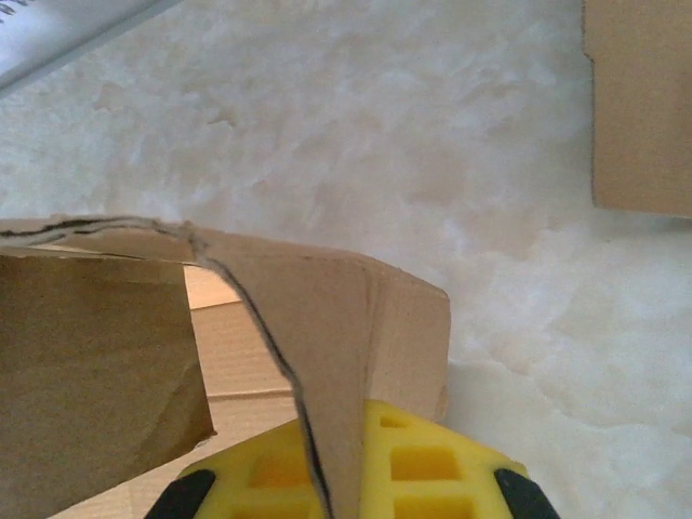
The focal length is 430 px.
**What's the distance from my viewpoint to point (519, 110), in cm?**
19.6 cm.

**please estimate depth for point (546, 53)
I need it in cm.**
19.3 cm.

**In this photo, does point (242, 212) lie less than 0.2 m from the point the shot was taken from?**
No.

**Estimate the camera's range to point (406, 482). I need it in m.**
0.061 m.

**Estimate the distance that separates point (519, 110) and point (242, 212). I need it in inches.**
6.7 in.

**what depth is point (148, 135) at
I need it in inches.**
13.2 in.

